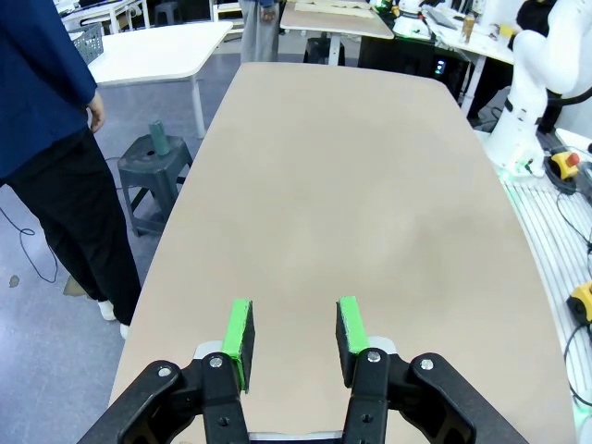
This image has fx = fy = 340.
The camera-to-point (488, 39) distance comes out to 70.3 inches.
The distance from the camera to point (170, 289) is 16.4 inches.
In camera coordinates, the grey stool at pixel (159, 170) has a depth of 49.9 inches.
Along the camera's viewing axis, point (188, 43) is 41.5 inches out.
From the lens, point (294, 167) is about 22.8 inches away.
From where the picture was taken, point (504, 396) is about 12.8 inches away.
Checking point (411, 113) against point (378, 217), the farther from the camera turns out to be point (411, 113).
